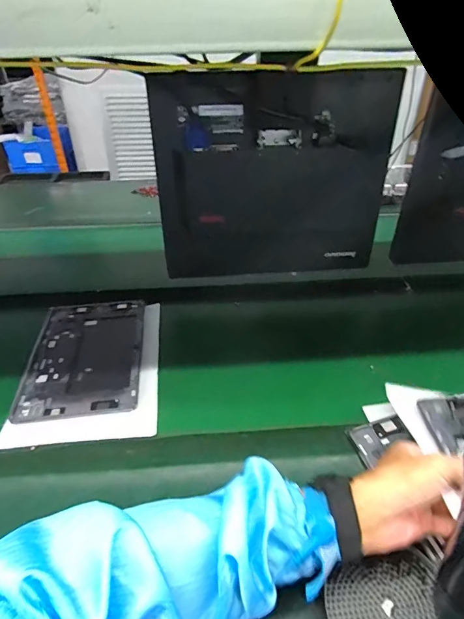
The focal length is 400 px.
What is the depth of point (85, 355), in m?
0.624
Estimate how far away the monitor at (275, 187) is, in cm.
62.6
